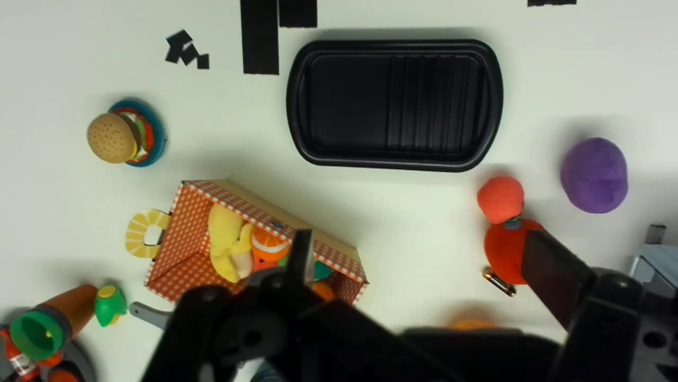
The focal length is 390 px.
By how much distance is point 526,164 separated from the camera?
48.9 cm

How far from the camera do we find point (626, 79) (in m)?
0.436

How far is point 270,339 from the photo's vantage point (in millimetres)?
116

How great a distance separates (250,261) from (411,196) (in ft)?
0.807

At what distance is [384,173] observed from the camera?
53.0 cm

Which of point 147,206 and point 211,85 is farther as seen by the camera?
point 147,206

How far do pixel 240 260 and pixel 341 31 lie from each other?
0.335 meters

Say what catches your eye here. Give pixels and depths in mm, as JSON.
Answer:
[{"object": "red toy", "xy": [506, 249], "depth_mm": 463}]

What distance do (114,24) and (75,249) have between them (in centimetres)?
38.8

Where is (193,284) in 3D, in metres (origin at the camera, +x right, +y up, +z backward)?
(-0.219, -0.137, -0.576)

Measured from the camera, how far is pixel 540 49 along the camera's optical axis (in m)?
0.443

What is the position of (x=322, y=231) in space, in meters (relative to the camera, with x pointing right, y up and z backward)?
(-0.026, -0.059, -0.575)

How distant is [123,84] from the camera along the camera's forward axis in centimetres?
55.5

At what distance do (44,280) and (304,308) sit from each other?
2.711 ft

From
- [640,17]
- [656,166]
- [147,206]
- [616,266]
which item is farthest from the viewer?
[147,206]

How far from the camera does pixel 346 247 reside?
0.552 metres

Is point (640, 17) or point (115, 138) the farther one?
point (115, 138)

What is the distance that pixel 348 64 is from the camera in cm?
48.4
